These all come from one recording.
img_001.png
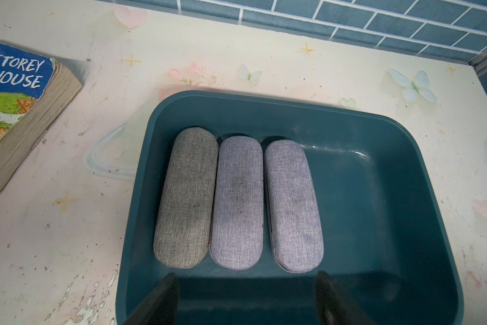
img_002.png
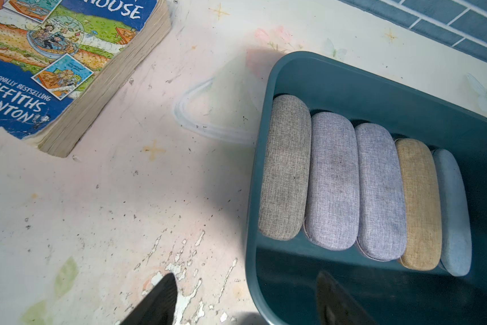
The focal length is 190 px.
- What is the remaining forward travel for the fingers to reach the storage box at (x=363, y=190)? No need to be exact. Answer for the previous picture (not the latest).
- The forward distance from the fingertips along the gripper's pointing direction to the storage box at (x=363, y=190) is 0.19 m.
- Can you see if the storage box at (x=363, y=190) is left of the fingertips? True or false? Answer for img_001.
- False.
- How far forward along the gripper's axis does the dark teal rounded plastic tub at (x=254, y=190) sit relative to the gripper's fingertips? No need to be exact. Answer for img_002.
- The forward distance from the fingertips along the gripper's pointing direction to the dark teal rounded plastic tub at (x=254, y=190) is 0.07 m.
